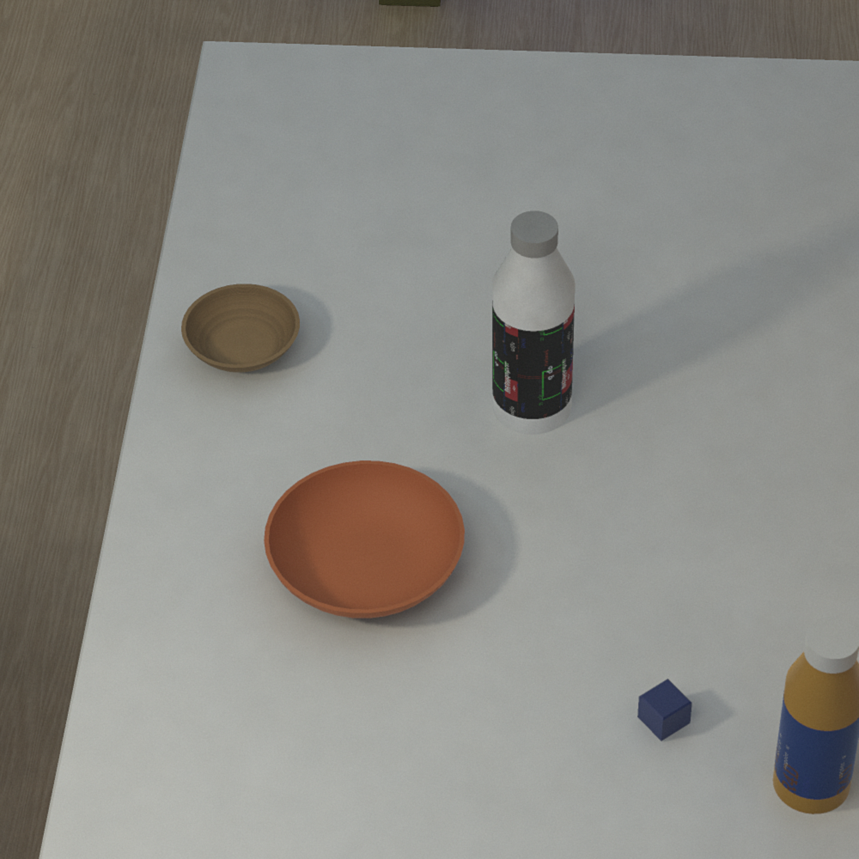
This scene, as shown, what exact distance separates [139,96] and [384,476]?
1.436 metres

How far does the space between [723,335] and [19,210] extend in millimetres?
1292

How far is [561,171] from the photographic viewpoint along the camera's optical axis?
1.965 metres

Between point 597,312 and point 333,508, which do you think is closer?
point 333,508

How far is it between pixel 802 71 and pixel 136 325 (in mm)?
996

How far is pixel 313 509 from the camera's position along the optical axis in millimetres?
1727

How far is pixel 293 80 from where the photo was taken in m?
2.042

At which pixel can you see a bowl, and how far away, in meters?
[240,327], 1.855 meters

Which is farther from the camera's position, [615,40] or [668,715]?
[615,40]

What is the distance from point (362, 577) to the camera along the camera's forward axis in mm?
1700

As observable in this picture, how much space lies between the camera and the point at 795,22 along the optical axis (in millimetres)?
3143

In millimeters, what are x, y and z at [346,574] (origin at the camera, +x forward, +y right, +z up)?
(1702, -53, -92)

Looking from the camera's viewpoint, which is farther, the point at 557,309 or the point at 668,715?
the point at 557,309

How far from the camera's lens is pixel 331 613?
166.0 cm

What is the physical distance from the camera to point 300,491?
1720 mm

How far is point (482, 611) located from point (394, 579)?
60 mm

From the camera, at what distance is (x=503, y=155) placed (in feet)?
6.492

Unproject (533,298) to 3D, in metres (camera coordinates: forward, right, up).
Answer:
(1.699, 0.066, 0.083)

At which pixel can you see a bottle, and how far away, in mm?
(533, 329), 1714 mm
